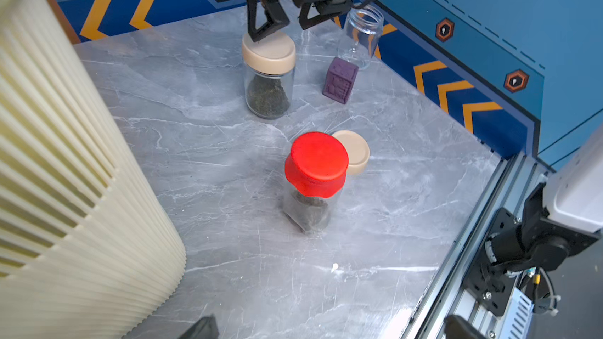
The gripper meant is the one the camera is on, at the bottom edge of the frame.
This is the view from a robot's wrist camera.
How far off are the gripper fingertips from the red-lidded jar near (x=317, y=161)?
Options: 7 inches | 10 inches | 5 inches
7 inches
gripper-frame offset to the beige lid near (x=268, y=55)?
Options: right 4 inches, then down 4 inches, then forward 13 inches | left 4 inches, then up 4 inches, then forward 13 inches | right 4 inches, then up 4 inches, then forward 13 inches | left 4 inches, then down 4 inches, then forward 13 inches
left 4 inches, then up 4 inches, then forward 13 inches
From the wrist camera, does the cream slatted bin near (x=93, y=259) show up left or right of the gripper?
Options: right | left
left
